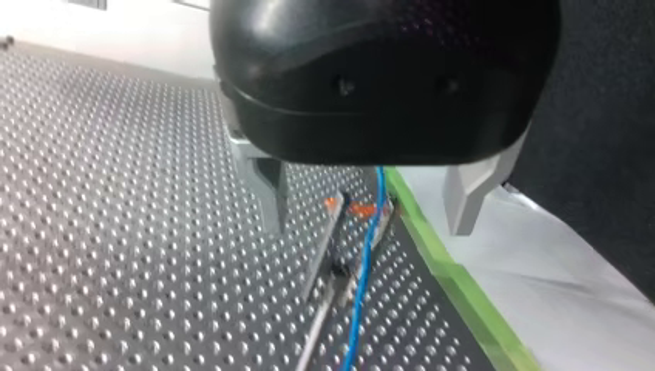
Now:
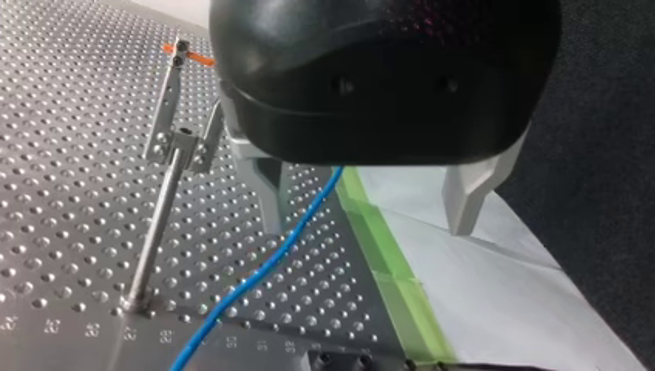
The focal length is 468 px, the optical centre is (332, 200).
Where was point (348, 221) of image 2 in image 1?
[441, 288]
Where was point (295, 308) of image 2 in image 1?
out of view
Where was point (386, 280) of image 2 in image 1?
[496, 352]
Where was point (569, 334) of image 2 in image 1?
out of view
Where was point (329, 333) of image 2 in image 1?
out of view
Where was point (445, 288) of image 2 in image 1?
[553, 350]
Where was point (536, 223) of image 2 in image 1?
[614, 252]
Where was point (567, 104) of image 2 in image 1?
[629, 128]
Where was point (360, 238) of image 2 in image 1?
[459, 307]
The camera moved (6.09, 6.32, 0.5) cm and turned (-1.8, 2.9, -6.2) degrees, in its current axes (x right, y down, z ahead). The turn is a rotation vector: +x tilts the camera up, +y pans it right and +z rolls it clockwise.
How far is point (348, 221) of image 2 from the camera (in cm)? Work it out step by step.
Match in image 1: (441, 288)
Lens distortion: small
With the camera's turn undone = (441, 288) rotated by (1.8, -2.9, 6.2) degrees = (407, 282)
Disparity in y = 282 − 221 = 61 px
Pixels from centre = 282 − 200 = 82 px
Depth = (focal length × move down − pixels from centre × move ahead) ÷ disparity = (468 × 6.32 − 82 × 0.5) ÷ 61 = (2957.76 − 41) ÷ 61 = 2916.76 ÷ 61 = 47.8 cm
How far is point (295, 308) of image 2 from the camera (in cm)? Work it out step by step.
Match in image 1: out of view, so can't triangulate
Estimated depth ≈ 34.9 cm
